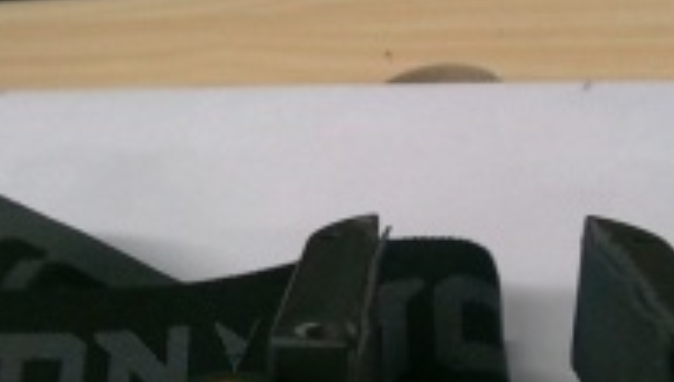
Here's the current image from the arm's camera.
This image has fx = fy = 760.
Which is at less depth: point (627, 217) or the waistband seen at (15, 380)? The waistband seen at (15, 380).
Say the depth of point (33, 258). 14.8 centimetres.
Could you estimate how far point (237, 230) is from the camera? 18.8 centimetres.
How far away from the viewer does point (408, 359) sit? 10.4 centimetres.
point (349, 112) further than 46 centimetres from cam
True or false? False.
